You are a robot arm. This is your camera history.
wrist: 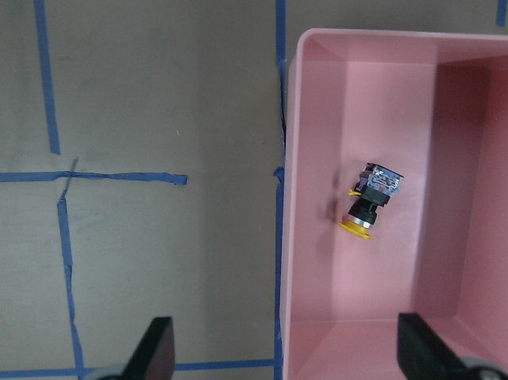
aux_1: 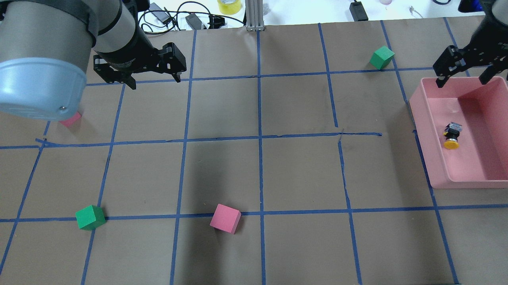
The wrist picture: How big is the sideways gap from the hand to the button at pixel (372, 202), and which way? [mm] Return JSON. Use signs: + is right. {"right_mm": 107}
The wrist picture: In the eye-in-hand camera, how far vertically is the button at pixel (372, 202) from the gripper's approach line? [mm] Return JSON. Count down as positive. {"down_mm": -22}
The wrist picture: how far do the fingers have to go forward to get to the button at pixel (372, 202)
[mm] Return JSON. {"estimate_mm": 228}
